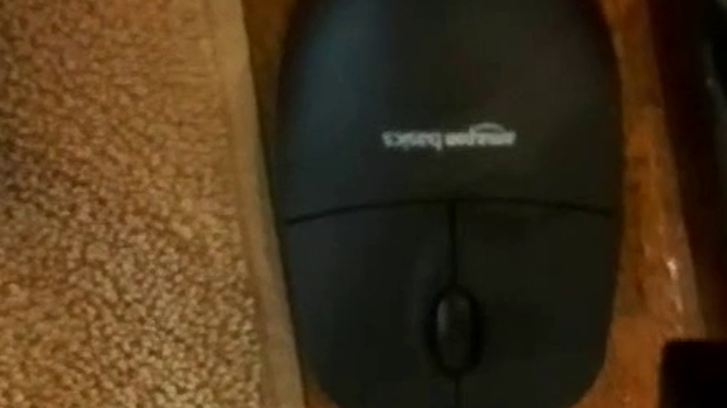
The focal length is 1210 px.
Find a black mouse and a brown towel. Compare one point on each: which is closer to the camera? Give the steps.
Black mouse: pixel (450, 93), depth ~ 20.0 cm
Brown towel: pixel (0, 377), depth ~ 23.0 cm
Comparison: 20.0 < 23.0
Closer: black mouse
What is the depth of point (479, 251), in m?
0.21
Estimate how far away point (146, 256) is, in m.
0.23
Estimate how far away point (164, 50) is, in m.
0.22
